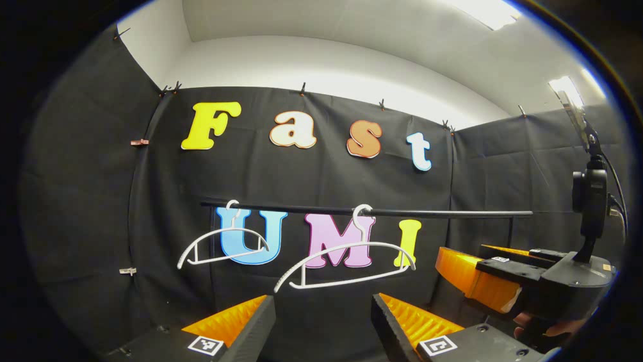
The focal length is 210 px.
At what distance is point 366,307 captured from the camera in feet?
2.739

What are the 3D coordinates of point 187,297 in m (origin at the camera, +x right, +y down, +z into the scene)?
(-0.668, 0.621, 0.684)

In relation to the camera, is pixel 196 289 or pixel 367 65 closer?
pixel 196 289

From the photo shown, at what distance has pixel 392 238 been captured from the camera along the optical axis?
0.941 m

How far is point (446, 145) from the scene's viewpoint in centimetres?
116.3

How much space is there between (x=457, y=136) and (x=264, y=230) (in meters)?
1.392

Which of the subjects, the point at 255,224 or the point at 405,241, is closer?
the point at 255,224

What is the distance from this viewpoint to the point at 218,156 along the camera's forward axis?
87.6 cm

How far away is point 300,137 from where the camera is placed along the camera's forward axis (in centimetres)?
98.8

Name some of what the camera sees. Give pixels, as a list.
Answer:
- black rail [440,213]

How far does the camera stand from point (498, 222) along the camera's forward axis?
867 millimetres

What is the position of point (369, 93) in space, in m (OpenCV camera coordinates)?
(0.328, -0.693, 1.279)

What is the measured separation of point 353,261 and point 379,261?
143 mm

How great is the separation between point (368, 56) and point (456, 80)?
1155 mm

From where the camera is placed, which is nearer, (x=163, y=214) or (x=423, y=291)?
(x=163, y=214)

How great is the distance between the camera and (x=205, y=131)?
883 mm

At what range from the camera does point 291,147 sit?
3.155 ft

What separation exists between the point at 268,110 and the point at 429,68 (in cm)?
186.7
